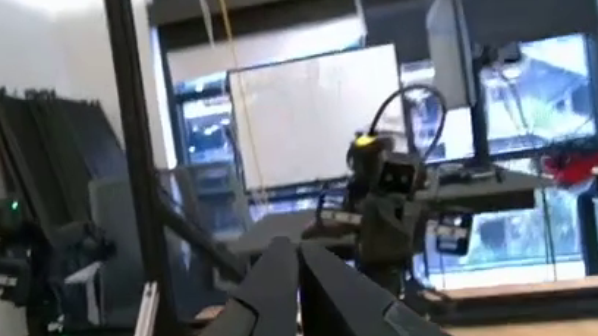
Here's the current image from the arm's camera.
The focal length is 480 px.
Input: The spot at (88,71) — depth? In inches, please. Just the number.
Output: 134.7
Input: Okay, the spot at (22,126) versus the spot at (176,57): which one's closer to the camera?
Output: spot at (22,126)
Input: What distance is there between the spot at (399,160) and the spot at (134,119)? In inches, please. Just the number.
Output: 16.7
Input: Distance between the spot at (176,57) and the spot at (88,71) please
In inches, please. Just the number.
Output: 26.4
Input: nearer the camera? the spot at (399,160) or the spot at (145,275)
Output: spot at (399,160)
Input: Could you tell me how far apart the spot at (117,85) and the spot at (145,275) really are? In inches, please. Just the number.
Output: 12.3
